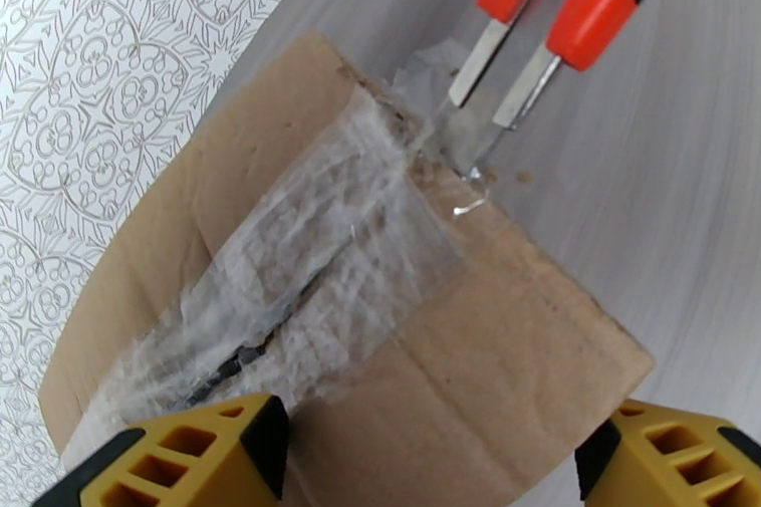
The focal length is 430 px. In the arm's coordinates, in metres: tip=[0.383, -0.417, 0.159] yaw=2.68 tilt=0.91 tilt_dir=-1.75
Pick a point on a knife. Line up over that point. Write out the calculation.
Knife: pixel (595, 14)
Going straight down, the gripper lands at: (431, 424)
Gap right in the picture: about 0.046 m
Gap up in the picture: about 0.070 m
Picture right, in the arm's axes = (cos(yaw), sin(yaw)) = (cos(2.68), sin(2.68)) = (-0.895, 0.445)
Picture up, in the arm's axes = (-sin(yaw), cos(yaw)) = (-0.445, -0.895)
Move = gap right * picture right + gap up * picture up = 0.046 * (-0.895, 0.445) + 0.070 * (-0.445, -0.895) = (-0.072, -0.042) m
Goal = tip + move = (0.383, -0.417) + (-0.072, -0.042) = (0.311, -0.459) m
Distance to move = sqrt((-0.072)^2 + (-0.042)^2) = 0.083 m
Lined up before moving (within 0.02 m)? 0.083 >= 0.02, so no
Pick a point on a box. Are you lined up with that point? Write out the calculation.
Box: pixel (482, 347)
Going straight down, the gripper lands at: (431, 424)
Gap right in the picture: about 0.016 m
Gap up in the picture: about 0.018 m
Picture right, in the arm's axes = (cos(yaw), sin(yaw)) = (cos(2.68), sin(2.68)) = (-0.895, 0.445)
Picture up, in the arm's axes = (-sin(yaw), cos(yaw)) = (-0.445, -0.895)
Move = gap right * picture right + gap up * picture up = 0.016 * (-0.895, 0.445) + 0.018 * (-0.445, -0.895) = (-0.022, -0.009) m
Goal = tip + move = (0.383, -0.417) + (-0.022, -0.009) = (0.361, -0.426) m
Distance to move = sqrt((-0.022)^2 + (-0.009)^2) = 0.024 m
Lined up (within 0.02 m)? 0.024 >= 0.02, so no
